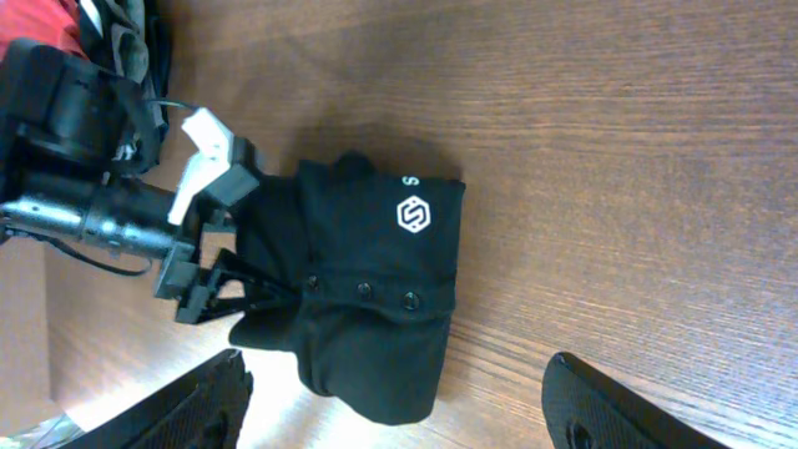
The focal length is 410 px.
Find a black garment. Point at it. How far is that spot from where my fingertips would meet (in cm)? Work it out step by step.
Where the fingertips would meet: at (394, 372), depth ≈ 9.5 cm
Black garment: at (322, 236), depth ≈ 31.3 cm
Ahead = object depth - fingertip depth = 31.3 - 9.5 = 21.8 cm
Right of the fingertips ≈ -5.6 cm
Down from the fingertips ≈ -2.5 cm
Total distance = √(ahead² + right² + down²) = √(21.8² + (-5.6)² + (-2.5)²) = 22.6 cm
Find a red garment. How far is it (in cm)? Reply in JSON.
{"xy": [38, 19], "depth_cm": 45.6}
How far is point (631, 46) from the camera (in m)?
0.246
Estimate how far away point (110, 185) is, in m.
0.289
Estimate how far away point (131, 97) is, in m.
0.283
